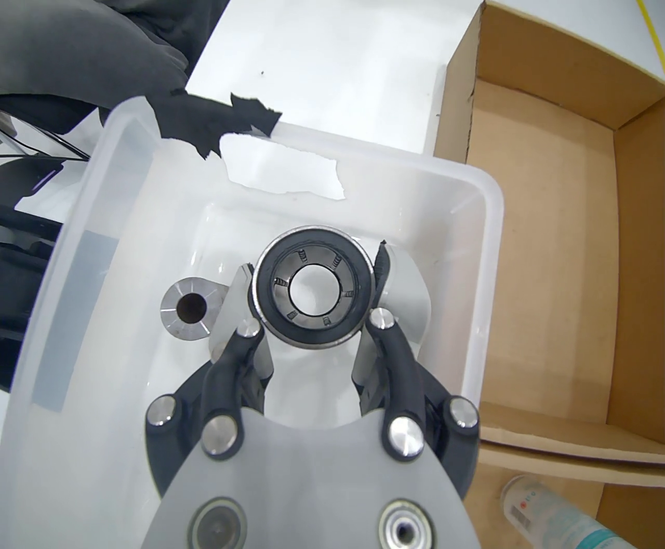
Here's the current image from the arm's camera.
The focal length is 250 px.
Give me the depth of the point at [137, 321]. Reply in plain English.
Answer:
It's 18.8 cm away.
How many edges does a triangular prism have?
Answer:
A triangular prism has nine edges.
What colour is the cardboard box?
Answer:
The cardboard box is brown.
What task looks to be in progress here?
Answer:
Picking round parts from a bin.
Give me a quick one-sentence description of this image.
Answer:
A two-fingered gripper is around a round part with a dark ring over a translucent plastic bin, with another metal part in the bin and a cardboard box alongside.
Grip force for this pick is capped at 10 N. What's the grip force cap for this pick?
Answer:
The grip force is capped at 10 N.
